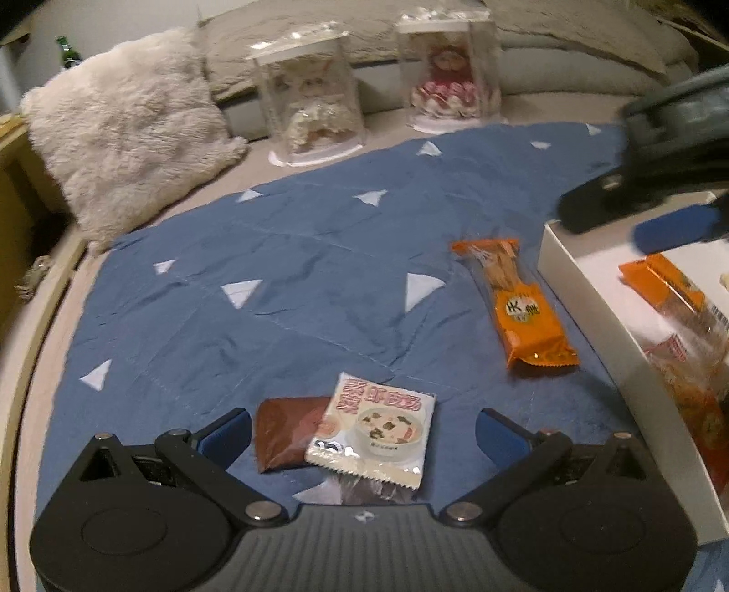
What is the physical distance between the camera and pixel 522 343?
0.210 meters

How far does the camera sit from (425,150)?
43.2cm

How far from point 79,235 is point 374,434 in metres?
0.665

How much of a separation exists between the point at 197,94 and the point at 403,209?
0.483m

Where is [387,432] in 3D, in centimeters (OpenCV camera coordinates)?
(1.4, 5.9, 19.3)

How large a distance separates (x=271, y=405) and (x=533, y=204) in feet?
1.087

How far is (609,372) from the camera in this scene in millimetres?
202

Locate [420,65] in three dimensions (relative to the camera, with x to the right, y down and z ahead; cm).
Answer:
(11.0, -51.2, 49.8)

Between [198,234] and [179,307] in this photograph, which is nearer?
[179,307]

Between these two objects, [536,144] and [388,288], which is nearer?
[388,288]

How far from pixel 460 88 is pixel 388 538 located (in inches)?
25.67

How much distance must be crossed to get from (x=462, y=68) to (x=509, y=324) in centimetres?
53.3

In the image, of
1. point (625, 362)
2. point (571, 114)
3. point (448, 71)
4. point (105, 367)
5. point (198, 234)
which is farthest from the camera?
point (571, 114)

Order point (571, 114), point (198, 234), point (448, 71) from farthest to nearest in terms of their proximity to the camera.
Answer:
point (571, 114)
point (448, 71)
point (198, 234)

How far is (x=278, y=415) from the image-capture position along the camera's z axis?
0.742 ft

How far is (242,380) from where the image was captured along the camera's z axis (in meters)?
0.252

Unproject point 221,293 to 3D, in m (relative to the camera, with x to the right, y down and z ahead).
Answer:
(-0.140, -0.038, 0.315)

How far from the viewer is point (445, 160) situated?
16.07 inches

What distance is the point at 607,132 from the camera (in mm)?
419

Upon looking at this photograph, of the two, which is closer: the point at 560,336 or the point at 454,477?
the point at 454,477

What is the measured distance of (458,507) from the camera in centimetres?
6.1

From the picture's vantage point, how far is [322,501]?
190mm

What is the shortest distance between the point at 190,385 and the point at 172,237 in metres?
0.255
